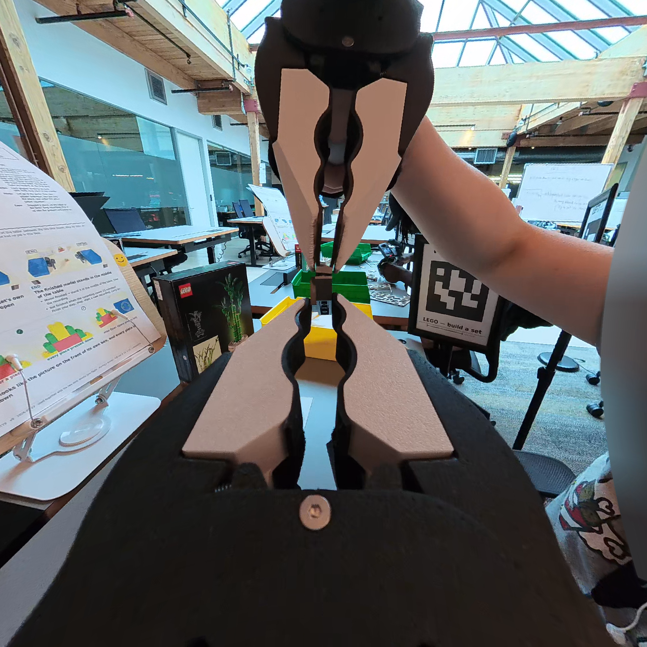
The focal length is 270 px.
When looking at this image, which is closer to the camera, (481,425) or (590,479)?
(481,425)

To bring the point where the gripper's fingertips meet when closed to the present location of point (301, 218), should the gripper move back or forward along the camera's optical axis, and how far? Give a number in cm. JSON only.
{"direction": "back", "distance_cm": 2.3}

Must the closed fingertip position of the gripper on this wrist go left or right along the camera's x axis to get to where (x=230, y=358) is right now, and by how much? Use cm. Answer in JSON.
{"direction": "left", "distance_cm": 3.1}

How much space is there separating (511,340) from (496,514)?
279.2 cm

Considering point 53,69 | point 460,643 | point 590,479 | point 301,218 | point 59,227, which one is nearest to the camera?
point 460,643

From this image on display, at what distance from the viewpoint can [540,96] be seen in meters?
4.653

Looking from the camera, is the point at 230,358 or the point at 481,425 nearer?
the point at 481,425

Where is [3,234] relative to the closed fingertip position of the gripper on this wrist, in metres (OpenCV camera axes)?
(-0.431, -0.105, 0.213)

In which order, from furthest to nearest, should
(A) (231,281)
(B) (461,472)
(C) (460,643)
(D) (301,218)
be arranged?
(A) (231,281)
(D) (301,218)
(B) (461,472)
(C) (460,643)

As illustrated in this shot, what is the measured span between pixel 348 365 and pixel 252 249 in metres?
4.987

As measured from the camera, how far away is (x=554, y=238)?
0.314 meters

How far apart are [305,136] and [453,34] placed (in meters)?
6.716

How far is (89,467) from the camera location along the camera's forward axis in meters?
0.438

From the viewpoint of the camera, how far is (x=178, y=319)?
1.738 ft

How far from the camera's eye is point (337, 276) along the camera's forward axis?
3.838ft

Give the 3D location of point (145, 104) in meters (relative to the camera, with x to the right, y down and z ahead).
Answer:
(-3.103, -3.812, 4.721)

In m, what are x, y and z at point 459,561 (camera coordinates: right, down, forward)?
(0.022, 0.039, 0.044)

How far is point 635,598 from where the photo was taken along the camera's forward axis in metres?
0.241

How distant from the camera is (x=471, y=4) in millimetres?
4708

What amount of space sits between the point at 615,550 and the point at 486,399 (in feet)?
5.226

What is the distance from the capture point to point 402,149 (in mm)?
132

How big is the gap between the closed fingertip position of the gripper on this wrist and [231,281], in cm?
51.9

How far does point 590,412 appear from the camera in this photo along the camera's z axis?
1575mm

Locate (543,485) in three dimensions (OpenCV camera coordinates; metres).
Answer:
(0.426, 0.313, 0.525)

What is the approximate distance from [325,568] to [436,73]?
7.001 meters

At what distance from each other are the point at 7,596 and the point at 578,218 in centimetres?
473.6

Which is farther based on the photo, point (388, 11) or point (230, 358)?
point (388, 11)
